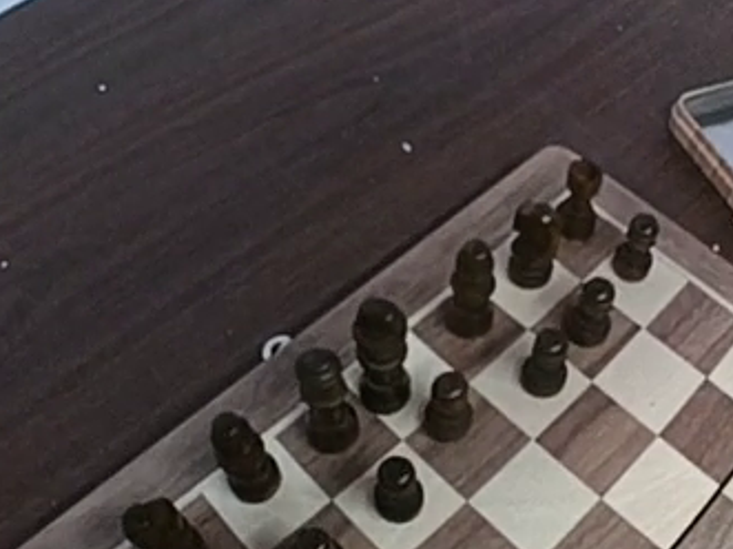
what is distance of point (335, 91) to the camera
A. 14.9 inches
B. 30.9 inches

A

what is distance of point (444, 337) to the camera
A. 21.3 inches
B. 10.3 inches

B

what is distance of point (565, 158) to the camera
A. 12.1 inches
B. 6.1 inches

A

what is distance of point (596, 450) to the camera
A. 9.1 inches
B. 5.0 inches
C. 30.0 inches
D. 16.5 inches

A

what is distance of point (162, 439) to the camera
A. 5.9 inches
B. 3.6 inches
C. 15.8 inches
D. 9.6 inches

D

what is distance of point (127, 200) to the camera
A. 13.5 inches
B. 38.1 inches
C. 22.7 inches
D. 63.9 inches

A

